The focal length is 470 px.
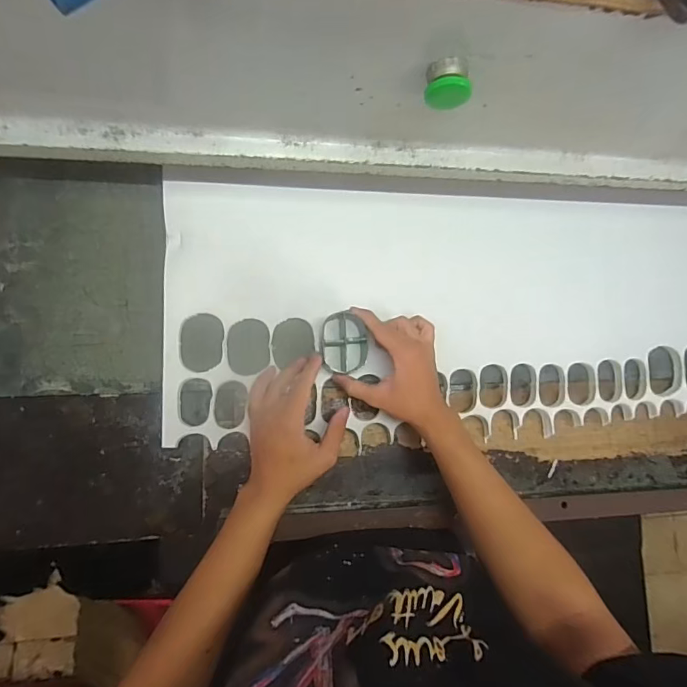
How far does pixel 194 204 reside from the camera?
21.69 inches

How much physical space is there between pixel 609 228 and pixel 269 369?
1.663 ft

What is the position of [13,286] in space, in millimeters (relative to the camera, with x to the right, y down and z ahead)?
(-372, -64, 526)

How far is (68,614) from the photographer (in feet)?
4.625

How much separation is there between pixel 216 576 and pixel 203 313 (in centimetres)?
28.5

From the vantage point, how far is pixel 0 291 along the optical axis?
1.710ft

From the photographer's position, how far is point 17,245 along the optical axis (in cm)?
52.8

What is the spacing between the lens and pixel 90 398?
0.546 m

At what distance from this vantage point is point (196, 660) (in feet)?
1.299

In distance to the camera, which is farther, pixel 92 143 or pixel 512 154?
pixel 512 154

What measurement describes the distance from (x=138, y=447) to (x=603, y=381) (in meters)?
0.610

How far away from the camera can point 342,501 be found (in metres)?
0.565

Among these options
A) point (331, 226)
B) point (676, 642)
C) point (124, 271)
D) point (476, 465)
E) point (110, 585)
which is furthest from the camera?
point (676, 642)

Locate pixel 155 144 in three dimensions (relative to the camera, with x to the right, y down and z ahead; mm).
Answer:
(-188, -199, 466)

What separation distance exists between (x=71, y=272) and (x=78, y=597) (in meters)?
1.308

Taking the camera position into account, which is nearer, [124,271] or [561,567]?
[561,567]

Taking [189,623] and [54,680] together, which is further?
[54,680]

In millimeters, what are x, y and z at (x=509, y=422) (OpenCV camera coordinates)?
(219, 104, 614)

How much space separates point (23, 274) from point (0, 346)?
8.4cm

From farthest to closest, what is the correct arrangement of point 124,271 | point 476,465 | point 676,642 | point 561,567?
point 676,642, point 124,271, point 476,465, point 561,567

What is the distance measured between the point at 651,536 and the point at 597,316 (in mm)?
1435

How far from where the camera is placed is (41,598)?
54.37 inches

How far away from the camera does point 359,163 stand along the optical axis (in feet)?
1.653
